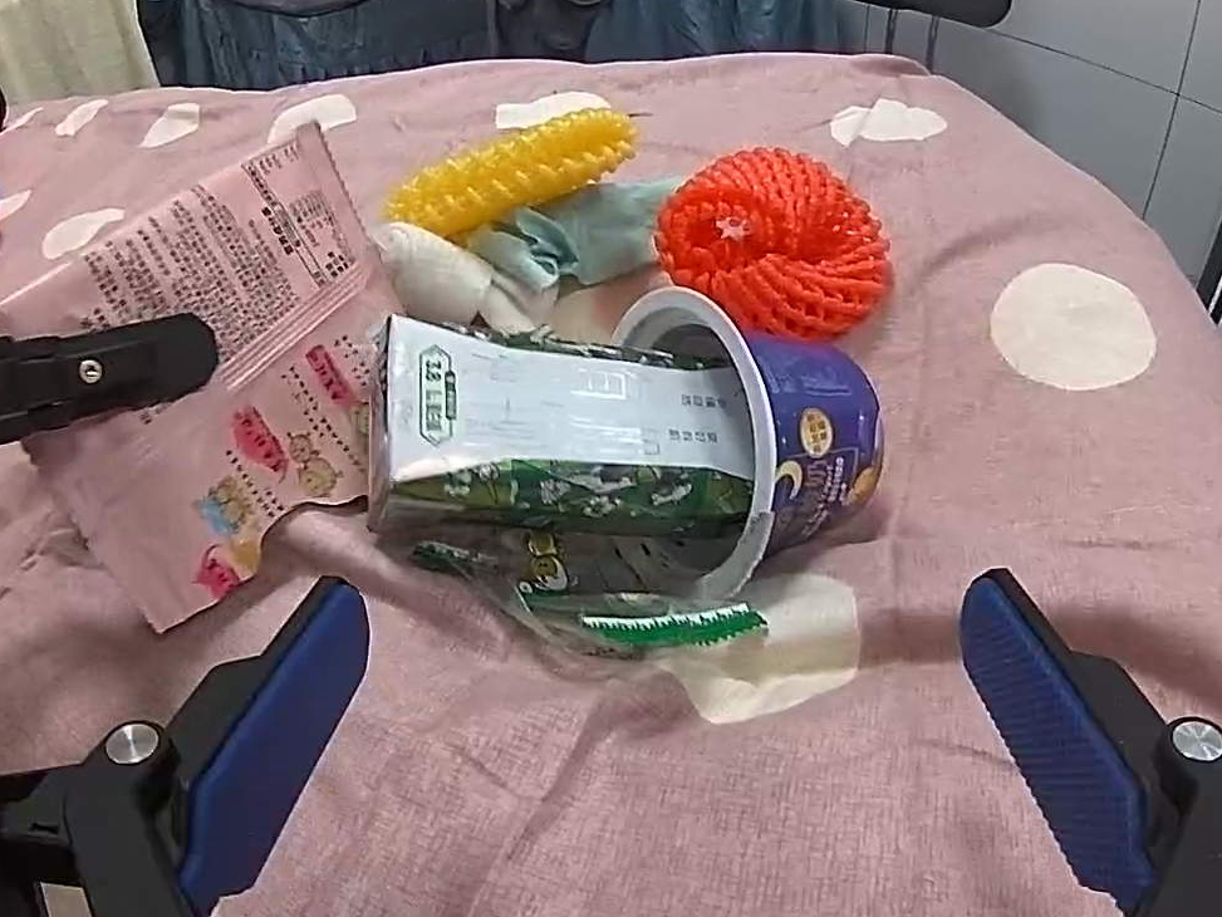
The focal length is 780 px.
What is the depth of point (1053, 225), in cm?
30.8
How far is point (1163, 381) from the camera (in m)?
0.239
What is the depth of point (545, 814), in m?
0.138
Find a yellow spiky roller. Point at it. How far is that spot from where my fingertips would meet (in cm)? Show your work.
Where the fingertips would meet: at (670, 586), depth ≈ 12.9 cm
Yellow spiky roller: at (541, 163), depth ≈ 27.6 cm
Forward = object depth − fingertip depth = 27.6 − 12.9 = 14.7 cm
Right of the fingertips ≈ -4.6 cm
Down from the fingertips ≈ -11.4 cm
Total distance = √(forward² + right² + down²) = √(14.7² + (-4.6)² + (-11.4)²) = 19.2 cm
